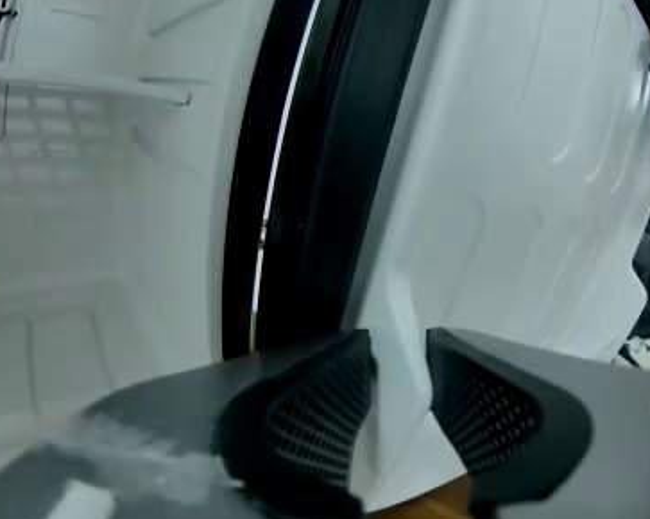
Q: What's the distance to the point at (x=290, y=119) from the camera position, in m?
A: about 0.086 meters
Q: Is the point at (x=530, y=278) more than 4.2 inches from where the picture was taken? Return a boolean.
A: true
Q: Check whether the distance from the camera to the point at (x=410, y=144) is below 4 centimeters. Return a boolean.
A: false
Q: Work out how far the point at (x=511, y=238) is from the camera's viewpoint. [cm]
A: about 13.8 centimeters
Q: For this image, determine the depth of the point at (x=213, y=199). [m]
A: about 0.118 meters
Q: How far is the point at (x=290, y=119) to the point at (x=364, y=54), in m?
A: about 0.033 meters
